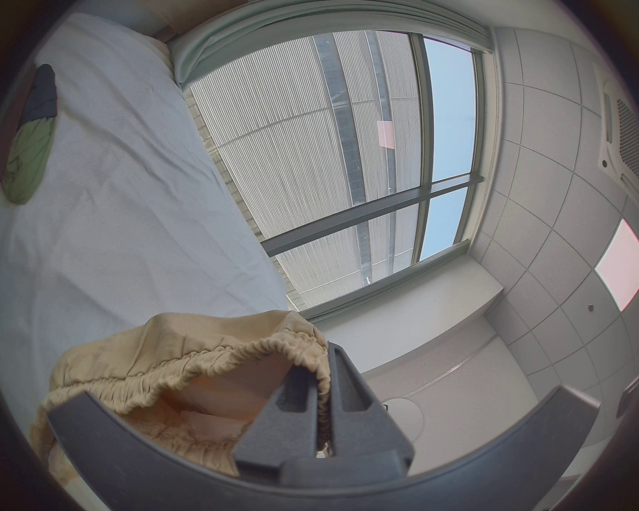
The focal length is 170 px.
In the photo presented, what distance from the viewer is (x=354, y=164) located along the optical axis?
1.239 metres

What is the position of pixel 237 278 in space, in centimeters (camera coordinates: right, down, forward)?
(-36.1, 10.2, 72.2)

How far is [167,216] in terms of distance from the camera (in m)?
0.392

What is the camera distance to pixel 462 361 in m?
1.797

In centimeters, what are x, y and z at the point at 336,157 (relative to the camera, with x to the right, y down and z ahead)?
(13.3, -72.9, 116.8)

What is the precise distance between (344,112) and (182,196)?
1.105m

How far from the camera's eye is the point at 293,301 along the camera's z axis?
6.299ft

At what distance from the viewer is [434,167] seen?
1.415 meters

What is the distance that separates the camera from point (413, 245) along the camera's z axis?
6.489 feet

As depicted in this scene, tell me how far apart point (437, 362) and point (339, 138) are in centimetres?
293.3

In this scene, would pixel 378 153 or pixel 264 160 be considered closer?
pixel 264 160

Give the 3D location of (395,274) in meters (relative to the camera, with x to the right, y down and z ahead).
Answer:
(0.945, 0.232, 2.009)

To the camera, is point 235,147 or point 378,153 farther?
point 378,153

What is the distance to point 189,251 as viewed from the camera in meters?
0.458

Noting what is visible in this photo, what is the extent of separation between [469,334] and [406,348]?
1474 millimetres

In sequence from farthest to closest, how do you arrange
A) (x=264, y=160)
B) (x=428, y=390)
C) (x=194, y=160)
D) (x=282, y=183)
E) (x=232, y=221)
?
(x=428, y=390), (x=282, y=183), (x=264, y=160), (x=232, y=221), (x=194, y=160)

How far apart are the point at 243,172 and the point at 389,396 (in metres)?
2.932

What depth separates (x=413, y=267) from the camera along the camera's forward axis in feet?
6.618

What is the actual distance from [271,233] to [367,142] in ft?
3.498

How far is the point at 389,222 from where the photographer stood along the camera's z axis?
1.610 m

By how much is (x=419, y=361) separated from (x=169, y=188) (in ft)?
9.849

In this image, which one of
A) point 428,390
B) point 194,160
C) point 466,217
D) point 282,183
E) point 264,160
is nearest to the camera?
point 194,160
